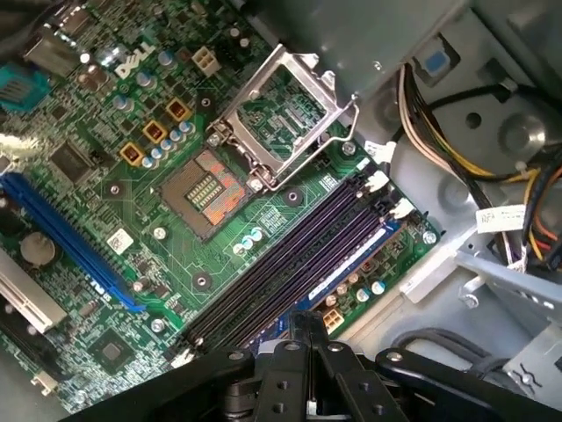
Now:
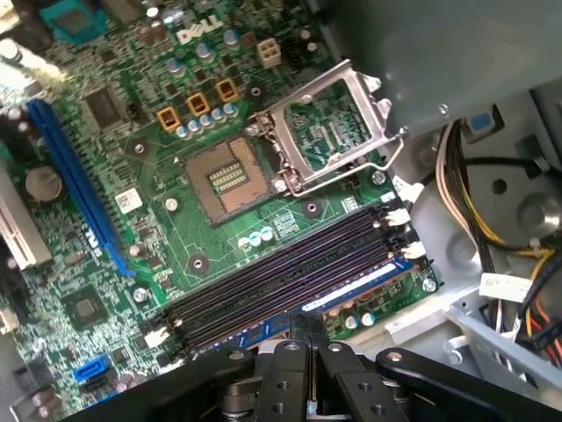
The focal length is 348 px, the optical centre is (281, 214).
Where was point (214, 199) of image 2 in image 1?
[198, 216]
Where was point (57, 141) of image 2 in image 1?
[37, 206]
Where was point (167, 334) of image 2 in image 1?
[191, 355]
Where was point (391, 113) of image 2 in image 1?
[337, 83]
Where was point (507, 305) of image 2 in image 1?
[513, 234]
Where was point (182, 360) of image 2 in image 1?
hidden
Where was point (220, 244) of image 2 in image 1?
[217, 257]
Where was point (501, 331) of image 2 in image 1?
[514, 260]
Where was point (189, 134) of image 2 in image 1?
[155, 163]
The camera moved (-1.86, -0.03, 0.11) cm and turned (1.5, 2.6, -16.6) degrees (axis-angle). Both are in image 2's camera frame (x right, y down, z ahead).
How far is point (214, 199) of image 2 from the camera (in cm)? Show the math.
Match in image 1: (198, 216)
Lens distortion: small
Without the rotation = (198, 216) rotated by (-1.5, -2.6, 16.6) degrees = (183, 199)
Disparity in x = 183 − 214 = -31 px
Pixels from centre = 183 − 281 = -98 px
Depth = (focal length × move right − pixels from centre × move ahead) / disparity = (348 × (-1.86) − (-98) × 0.11) / (-31) = (-647.28 − (-10.78)) / (-31) = -636.5 / (-31) = 20.5 cm
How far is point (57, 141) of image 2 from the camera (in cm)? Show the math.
Match in image 1: (37, 206)
Lens distortion: small
Without the rotation = (37, 206) rotated by (-1.5, -2.6, 16.6) degrees = (25, 141)
Disparity in x = 25 − 57 = -32 px
Pixels from centre = 25 − 281 = -256 px
Depth = (focal length × move right − pixels from centre × move ahead) / disparity = (348 × (-1.86) − (-256) × 0.11) / (-32) = (-647.28 − (-28.16)) / (-32) = -619.12 / (-32) = 19.3 cm
